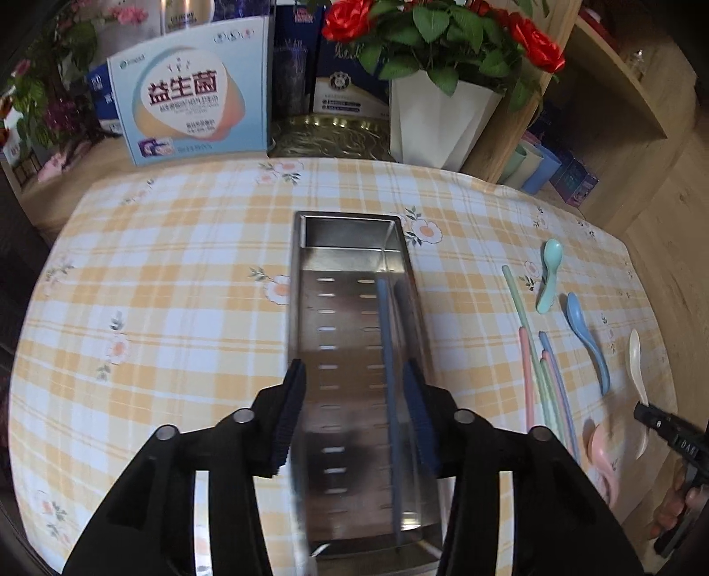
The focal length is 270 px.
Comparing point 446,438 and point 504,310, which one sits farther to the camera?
point 504,310

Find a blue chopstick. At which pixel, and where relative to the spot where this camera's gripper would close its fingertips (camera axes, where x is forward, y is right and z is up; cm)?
(390, 381), offset (7.5, 3.0, -3.4)

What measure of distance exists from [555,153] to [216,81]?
80.0cm

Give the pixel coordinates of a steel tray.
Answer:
(306, 337)

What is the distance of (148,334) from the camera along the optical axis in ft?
0.617

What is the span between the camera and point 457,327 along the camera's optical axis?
0.242 metres

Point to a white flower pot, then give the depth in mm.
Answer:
(439,120), 297 mm

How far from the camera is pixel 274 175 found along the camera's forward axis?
1.045 ft

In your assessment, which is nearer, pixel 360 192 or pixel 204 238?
pixel 204 238

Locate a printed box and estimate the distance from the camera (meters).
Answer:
(191,111), 0.299 meters

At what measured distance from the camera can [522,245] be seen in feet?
1.093

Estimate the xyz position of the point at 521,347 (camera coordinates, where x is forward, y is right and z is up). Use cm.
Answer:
(24.2, 17.6, -5.5)

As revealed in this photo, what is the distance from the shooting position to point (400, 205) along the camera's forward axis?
32.3 centimetres

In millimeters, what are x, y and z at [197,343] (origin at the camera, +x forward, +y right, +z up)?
(194, -126, -40)

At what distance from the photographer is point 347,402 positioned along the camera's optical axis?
19.3 cm

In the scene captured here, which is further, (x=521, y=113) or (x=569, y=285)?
(x=569, y=285)

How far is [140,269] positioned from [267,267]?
14.3cm

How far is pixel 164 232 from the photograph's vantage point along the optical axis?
0.246 m

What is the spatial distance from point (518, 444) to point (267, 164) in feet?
1.274

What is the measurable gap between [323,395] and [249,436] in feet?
0.427

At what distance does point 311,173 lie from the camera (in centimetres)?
33.1
